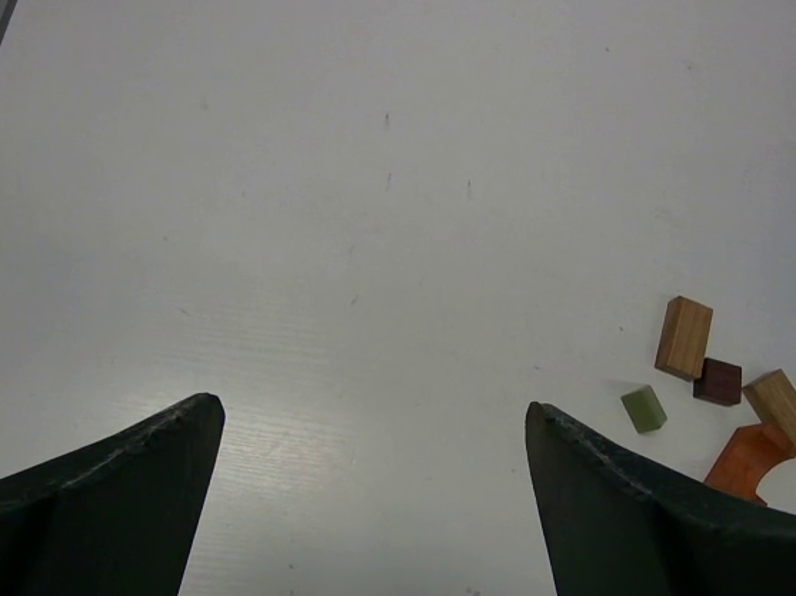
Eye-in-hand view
Which way should the gripper move sideways to back away from the olive-green block at 642,403, right or left, from the camera's view? Return JSON.
Answer:
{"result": "left"}
Is nudging the dark brown block at 718,386 to the right in the camera frame the way to close the gap between it and the gripper? Return JSON.
Answer:
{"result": "no"}
If this photo were printed and then turned round through a half circle, which side would the orange block at 756,449 be on, left or right? Return JSON.
Answer:
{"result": "left"}
